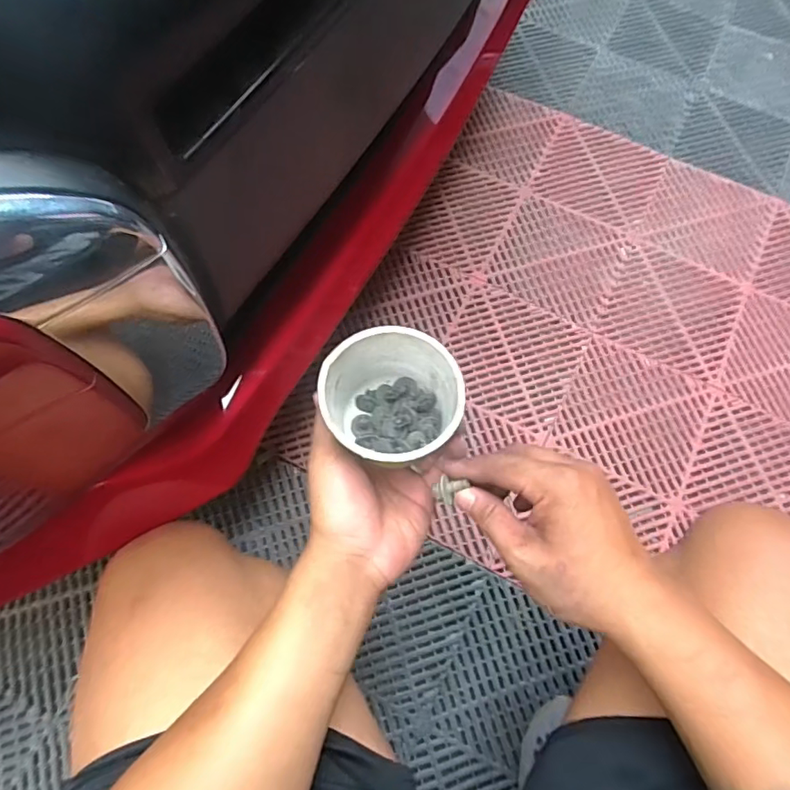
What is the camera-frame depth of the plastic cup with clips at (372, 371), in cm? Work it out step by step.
Edges: (316, 395), (465, 395)
True size across the view ≈ 10.8 cm
Apparent size = 465 - 316 = 149 px
Focal length ≈ 530 px
Distance from the camera = focal length · true size / apparent size = 530 · 10.8 / 149 = 38.4 cm
